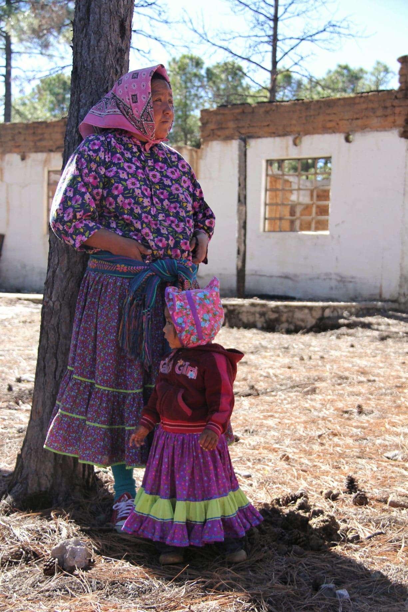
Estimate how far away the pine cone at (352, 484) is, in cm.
302.5
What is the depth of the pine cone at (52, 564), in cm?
219.1
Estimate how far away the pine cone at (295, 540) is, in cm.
245.7
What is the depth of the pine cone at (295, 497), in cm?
286.5
